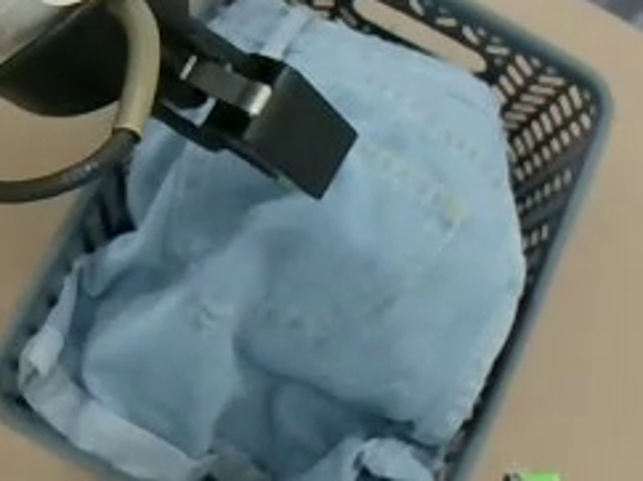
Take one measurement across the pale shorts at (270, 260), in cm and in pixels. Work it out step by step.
Physical size ~ 18.9 cm
Edge pixels: (126, 193), (493, 364)
Size in pixels = sqrt((493 - 126)**2 + (364 - 193)**2) = 405 px
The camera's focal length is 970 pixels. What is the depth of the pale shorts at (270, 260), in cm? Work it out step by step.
Depth = focal length * physical size / size in pixels = 970 * 18.9 / 405 = 45.3 cm
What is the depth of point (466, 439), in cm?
45.2
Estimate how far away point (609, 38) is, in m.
0.652
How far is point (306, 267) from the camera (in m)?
0.420
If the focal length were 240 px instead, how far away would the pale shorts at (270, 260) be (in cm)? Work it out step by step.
Depth = focal length * physical size / size in pixels = 240 * 18.9 / 405 = 11.2 cm
